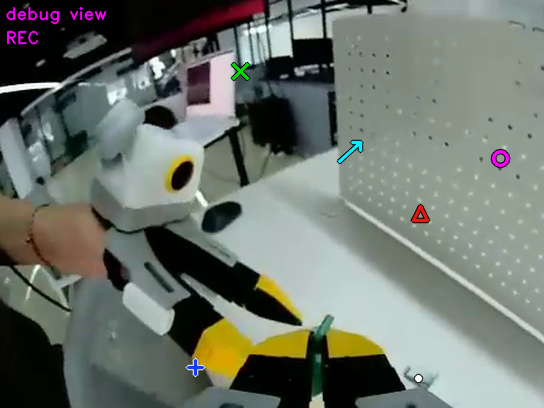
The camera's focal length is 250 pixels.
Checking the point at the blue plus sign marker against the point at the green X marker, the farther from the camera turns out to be the point at the green X marker.
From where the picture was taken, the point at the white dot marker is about 0.207 metres away.
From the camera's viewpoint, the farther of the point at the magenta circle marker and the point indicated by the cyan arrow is the point indicated by the cyan arrow.
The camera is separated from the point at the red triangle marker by 0.337 metres.
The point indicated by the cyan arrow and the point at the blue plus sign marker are 0.450 metres apart.
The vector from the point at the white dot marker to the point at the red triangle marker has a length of 0.248 metres.
